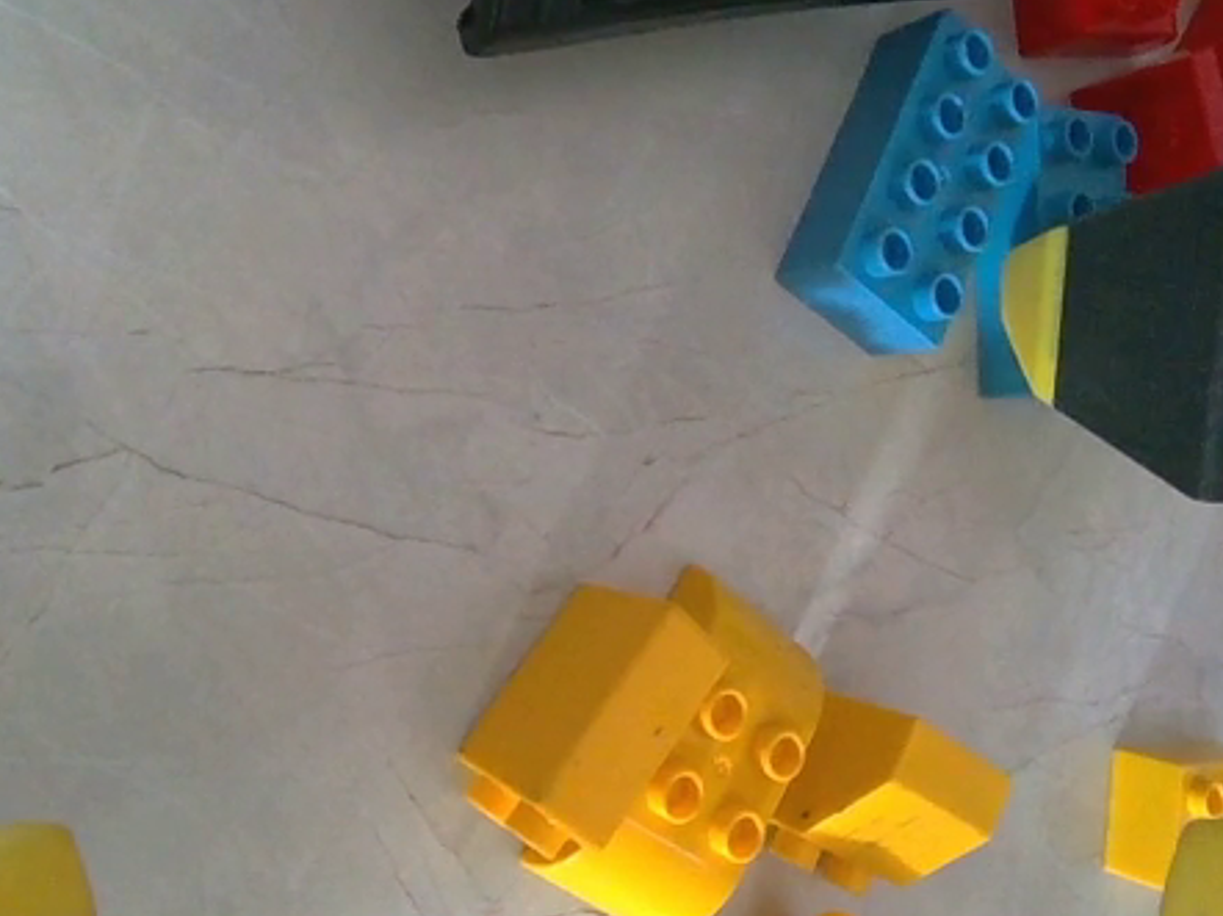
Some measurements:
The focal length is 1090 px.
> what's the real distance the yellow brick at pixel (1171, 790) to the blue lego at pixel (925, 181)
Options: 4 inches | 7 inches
7 inches
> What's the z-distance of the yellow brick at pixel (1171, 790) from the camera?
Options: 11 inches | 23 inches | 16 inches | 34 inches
11 inches
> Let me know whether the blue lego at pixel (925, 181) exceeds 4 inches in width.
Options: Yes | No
No
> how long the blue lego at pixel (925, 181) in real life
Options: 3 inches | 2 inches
3 inches
